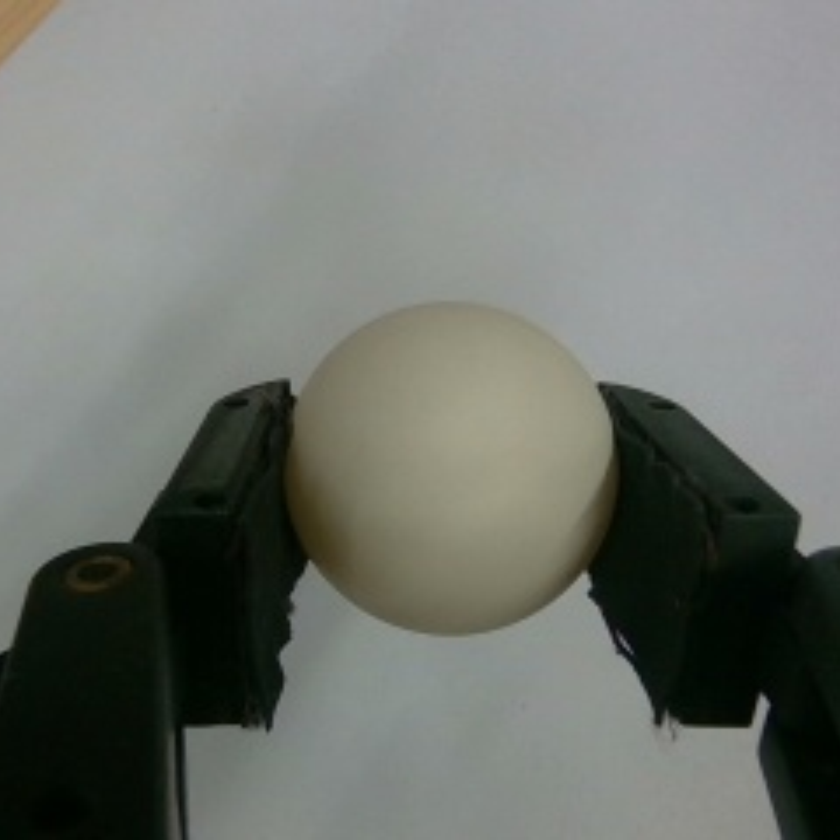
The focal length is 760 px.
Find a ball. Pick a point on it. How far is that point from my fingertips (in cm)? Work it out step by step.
Where the fingertips would meet: pixel (435, 470), depth ≈ 11.4 cm
Ball: pixel (449, 477), depth ≈ 8.2 cm
Forward = object depth - fingertip depth = 8.2 - 11.4 = -3.2 cm
Right of the fingertips ≈ -0.1 cm
Down from the fingertips ≈ -0.1 cm
Straight-line distance = √(forward² + right² + down²) = √((-3.2)² + (-0.1)² + (-0.1)²) = 3.2 cm
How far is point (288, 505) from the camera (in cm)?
9.5
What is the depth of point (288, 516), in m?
0.095
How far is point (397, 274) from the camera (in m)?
0.221
